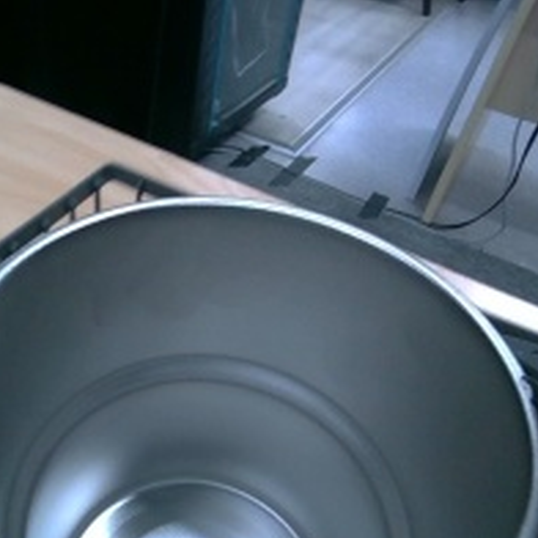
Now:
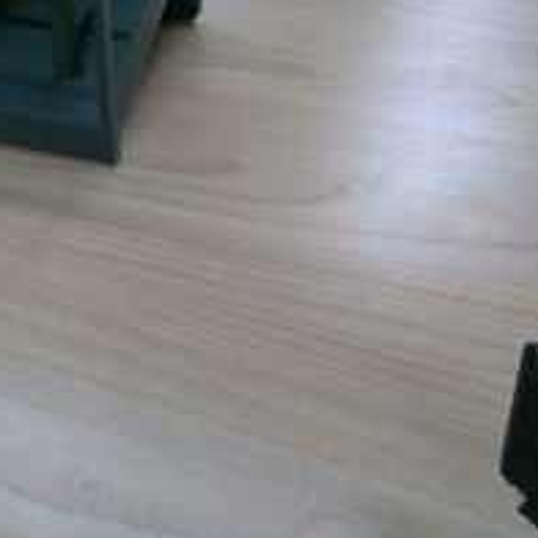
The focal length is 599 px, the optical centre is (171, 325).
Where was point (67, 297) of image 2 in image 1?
out of view
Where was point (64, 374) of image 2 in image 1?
out of view
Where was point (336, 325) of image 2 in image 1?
out of view
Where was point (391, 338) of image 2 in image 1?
out of view
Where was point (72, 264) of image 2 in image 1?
out of view
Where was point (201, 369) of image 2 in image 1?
out of view
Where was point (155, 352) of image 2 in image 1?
out of view
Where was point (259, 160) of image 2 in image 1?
out of view
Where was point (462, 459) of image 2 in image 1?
out of view
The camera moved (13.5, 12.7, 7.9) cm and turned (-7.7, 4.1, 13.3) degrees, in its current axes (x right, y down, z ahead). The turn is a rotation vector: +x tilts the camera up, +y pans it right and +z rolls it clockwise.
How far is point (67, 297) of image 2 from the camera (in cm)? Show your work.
Match in image 1: out of view, so can't triangulate
Depth by eye ≈ 15.3 cm
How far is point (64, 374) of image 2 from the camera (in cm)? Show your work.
Match in image 1: out of view, so can't triangulate
Depth by eye ≈ 13.9 cm
